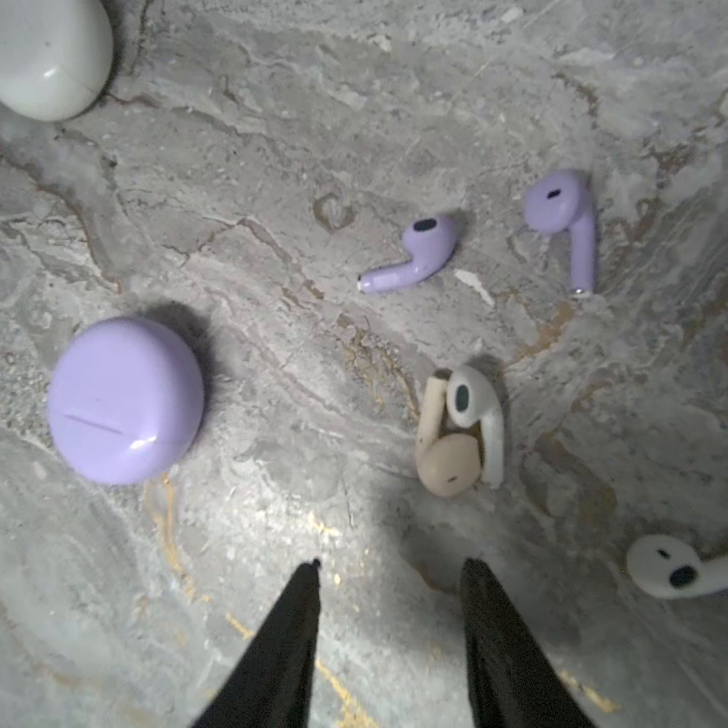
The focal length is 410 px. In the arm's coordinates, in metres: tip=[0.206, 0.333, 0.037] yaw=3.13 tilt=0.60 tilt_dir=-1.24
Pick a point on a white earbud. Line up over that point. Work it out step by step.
White earbud: pixel (476, 410)
Going straight down, the gripper lands at: (407, 543)
Gap right in the image ~ 0.022 m
Gap up in the image ~ 0.037 m
Image right, in the arm's axes = (cos(yaw), sin(yaw)) = (cos(3.13), sin(3.13)) = (-1.000, 0.012)
Image up, in the arm's axes = (-sin(yaw), cos(yaw)) = (-0.012, -1.000)
Move = gap right * image right + gap up * image up = 0.022 * (-1.000, 0.012) + 0.037 * (-0.012, -1.000) = (-0.022, -0.037) m
Goal = tip + move = (0.206, 0.333) + (-0.022, -0.037) = (0.184, 0.296) m
Length of the move = sqrt((-0.022)**2 + (-0.037)**2) = 0.043 m
Already lined up (within 0.02 m)? 0.043 >= 0.02, so no
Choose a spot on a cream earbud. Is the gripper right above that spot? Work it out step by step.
Cream earbud: pixel (450, 463)
Going straight down, the gripper lands at: (407, 543)
Gap right in the image ~ 0.014 m
Gap up in the image ~ 0.023 m
Image right, in the arm's axes = (cos(yaw), sin(yaw)) = (cos(3.13), sin(3.13)) = (-1.000, 0.012)
Image up, in the arm's axes = (-sin(yaw), cos(yaw)) = (-0.012, -1.000)
Move = gap right * image right + gap up * image up = 0.014 * (-1.000, 0.012) + 0.023 * (-0.012, -1.000) = (-0.014, -0.023) m
Goal = tip + move = (0.206, 0.333) + (-0.014, -0.023) = (0.192, 0.310) m
Length of the move = sqrt((-0.014)**2 + (-0.023)**2) = 0.027 m
Lined up (within 0.02 m)? 0.027 >= 0.02, so no
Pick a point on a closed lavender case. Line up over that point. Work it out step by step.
Closed lavender case: pixel (125, 401)
Going straight down, the gripper lands at: (407, 543)
Gap right in the image ~ -0.080 m
Gap up in the image ~ 0.040 m
Image right, in the arm's axes = (cos(yaw), sin(yaw)) = (cos(3.13), sin(3.13)) = (-1.000, 0.012)
Image up, in the arm's axes = (-sin(yaw), cos(yaw)) = (-0.012, -1.000)
Move = gap right * image right + gap up * image up = -0.080 * (-1.000, 0.012) + 0.040 * (-0.012, -1.000) = (0.080, -0.041) m
Goal = tip + move = (0.206, 0.333) + (0.080, -0.041) = (0.286, 0.292) m
Length of the move = sqrt(0.080**2 + (-0.041)**2) = 0.090 m
Already lined up (within 0.02 m)? 0.090 >= 0.02, so no
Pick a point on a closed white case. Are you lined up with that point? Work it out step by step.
Closed white case: pixel (40, 53)
Going straight down, the gripper lands at: (407, 543)
Gap right in the image ~ -0.120 m
Gap up in the image ~ 0.149 m
Image right, in the arm's axes = (cos(yaw), sin(yaw)) = (cos(3.13), sin(3.13)) = (-1.000, 0.012)
Image up, in the arm's axes = (-sin(yaw), cos(yaw)) = (-0.012, -1.000)
Move = gap right * image right + gap up * image up = -0.120 * (-1.000, 0.012) + 0.149 * (-0.012, -1.000) = (0.118, -0.150) m
Goal = tip + move = (0.206, 0.333) + (0.118, -0.150) = (0.324, 0.183) m
Length of the move = sqrt(0.118**2 + (-0.150)**2) = 0.191 m
Lined up (within 0.02 m)? 0.191 >= 0.02, so no
